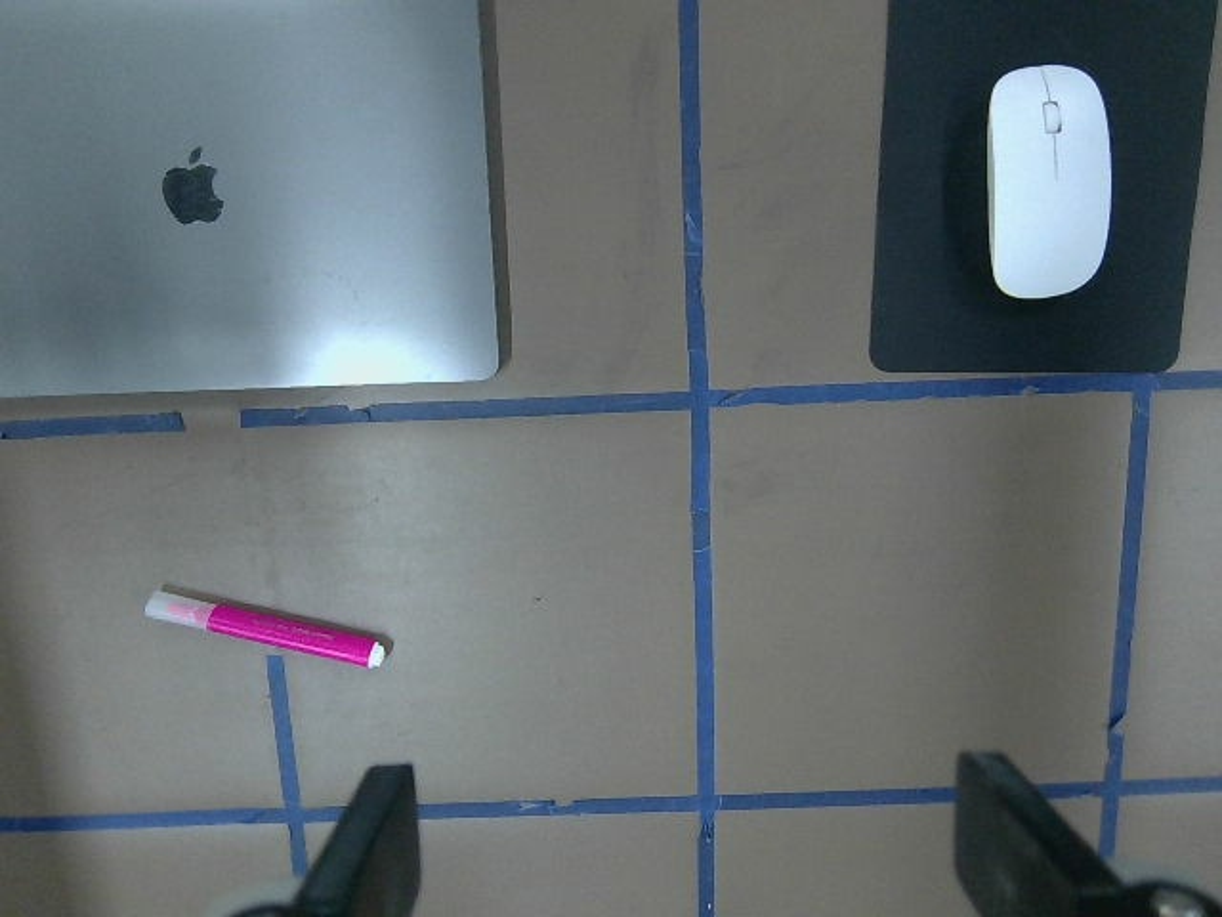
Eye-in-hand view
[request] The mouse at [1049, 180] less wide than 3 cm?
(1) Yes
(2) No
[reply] 2
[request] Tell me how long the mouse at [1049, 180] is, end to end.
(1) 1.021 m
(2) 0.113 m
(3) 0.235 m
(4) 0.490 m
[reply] 2
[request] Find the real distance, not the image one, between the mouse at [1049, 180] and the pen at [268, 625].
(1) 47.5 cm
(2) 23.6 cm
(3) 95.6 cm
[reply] 1
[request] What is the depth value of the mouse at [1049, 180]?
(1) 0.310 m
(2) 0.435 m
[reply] 2
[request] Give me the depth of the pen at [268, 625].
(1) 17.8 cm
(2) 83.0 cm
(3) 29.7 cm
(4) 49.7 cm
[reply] 4
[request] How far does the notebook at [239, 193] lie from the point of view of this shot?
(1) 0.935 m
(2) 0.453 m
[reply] 2
